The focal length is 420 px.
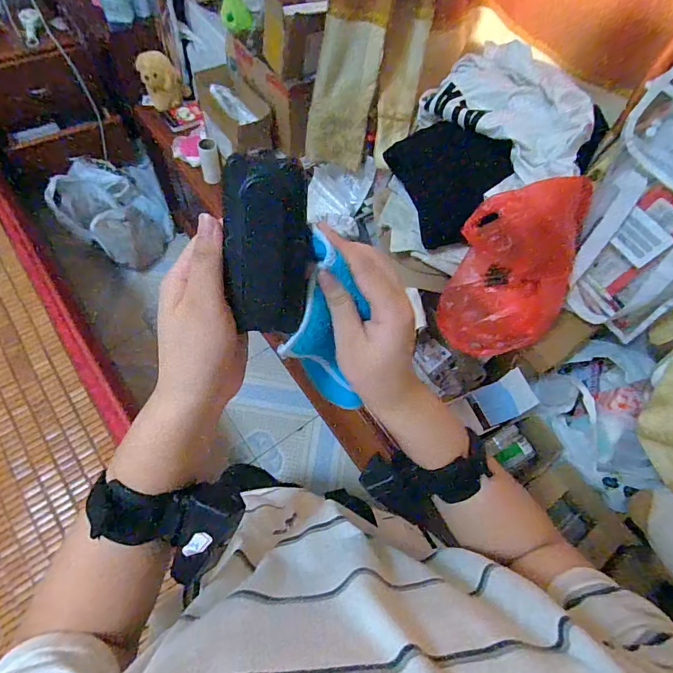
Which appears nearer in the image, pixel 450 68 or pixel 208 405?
pixel 208 405

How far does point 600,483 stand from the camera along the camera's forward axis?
25.62 inches

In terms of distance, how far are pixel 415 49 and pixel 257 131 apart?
362 millimetres

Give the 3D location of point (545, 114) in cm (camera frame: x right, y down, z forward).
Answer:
(30.2, -32.1, 60.1)

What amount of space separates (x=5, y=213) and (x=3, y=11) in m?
0.82

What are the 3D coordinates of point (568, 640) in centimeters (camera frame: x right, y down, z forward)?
(11.7, 15.4, 21.0)

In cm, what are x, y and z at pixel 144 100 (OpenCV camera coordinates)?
(-54.9, -67.5, 119.0)

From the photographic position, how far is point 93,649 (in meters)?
0.25

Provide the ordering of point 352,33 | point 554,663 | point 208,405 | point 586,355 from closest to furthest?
point 554,663
point 208,405
point 352,33
point 586,355

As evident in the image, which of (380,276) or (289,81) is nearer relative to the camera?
(380,276)

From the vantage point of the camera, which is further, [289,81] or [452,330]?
[289,81]

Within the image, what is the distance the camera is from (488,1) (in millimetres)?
735

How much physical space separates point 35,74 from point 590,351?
1898 mm

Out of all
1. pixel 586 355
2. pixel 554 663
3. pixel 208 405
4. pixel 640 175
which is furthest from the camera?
pixel 586 355

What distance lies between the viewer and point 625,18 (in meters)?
0.60

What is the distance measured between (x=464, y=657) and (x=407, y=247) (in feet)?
1.99

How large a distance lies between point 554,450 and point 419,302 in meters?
0.34

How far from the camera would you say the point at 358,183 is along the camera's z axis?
0.90 m

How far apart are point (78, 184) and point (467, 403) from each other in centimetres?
149.3

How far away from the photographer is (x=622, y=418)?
662mm

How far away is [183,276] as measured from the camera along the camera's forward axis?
245 millimetres

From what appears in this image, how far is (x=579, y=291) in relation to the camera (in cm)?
70.5

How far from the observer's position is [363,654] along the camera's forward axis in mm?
211
